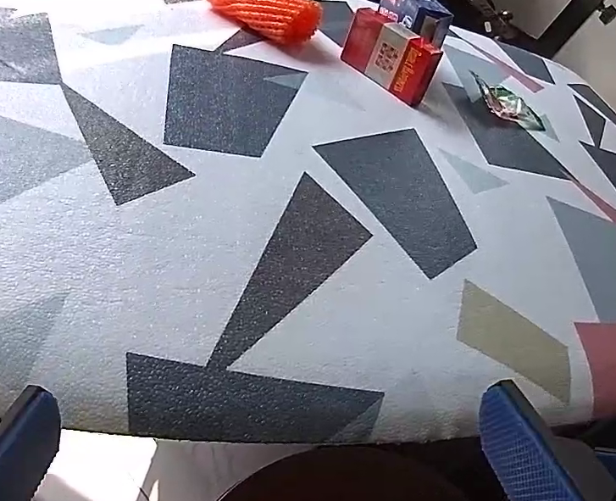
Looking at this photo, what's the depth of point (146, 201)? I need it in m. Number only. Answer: 0.278
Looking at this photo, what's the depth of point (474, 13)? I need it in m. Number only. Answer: 1.119
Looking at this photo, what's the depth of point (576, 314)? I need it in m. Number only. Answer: 0.328
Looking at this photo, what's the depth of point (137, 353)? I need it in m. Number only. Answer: 0.216
